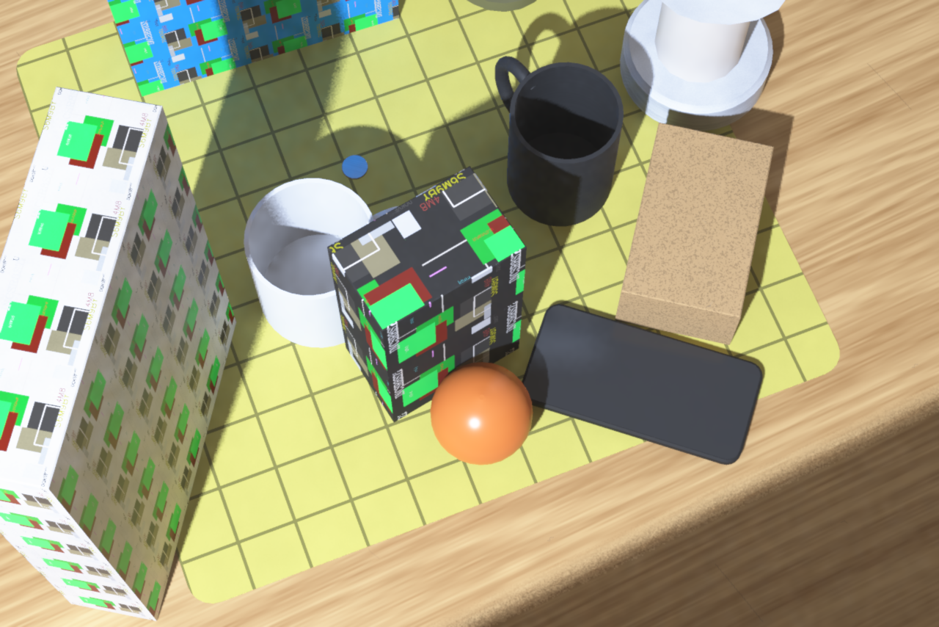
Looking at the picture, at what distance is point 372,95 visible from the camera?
4.160 feet

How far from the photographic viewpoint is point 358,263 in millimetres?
1032

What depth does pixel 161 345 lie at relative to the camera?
100.7 cm

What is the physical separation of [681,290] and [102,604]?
1.388ft

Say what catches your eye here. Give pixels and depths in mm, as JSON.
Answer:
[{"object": "mug", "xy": [563, 129], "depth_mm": 1248}, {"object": "coin", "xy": [354, 167], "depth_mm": 1245}]

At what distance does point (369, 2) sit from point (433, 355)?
11.59 inches

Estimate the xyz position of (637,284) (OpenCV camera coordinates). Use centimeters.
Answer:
(11.0, -1.9, 115.7)

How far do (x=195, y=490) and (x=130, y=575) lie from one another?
133 millimetres

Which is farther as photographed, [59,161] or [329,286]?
[329,286]

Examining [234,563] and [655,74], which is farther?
[655,74]

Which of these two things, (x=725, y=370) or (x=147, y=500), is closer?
(x=147, y=500)

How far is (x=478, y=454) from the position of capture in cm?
112.4

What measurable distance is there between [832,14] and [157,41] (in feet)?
1.606

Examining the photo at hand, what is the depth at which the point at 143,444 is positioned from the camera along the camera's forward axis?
100.7 cm

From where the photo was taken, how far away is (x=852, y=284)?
1.215m

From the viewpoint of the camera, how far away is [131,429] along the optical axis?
974 millimetres

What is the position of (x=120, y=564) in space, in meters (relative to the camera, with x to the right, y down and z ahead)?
(-0.199, 0.144, 1.007)

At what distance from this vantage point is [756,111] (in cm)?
126.4
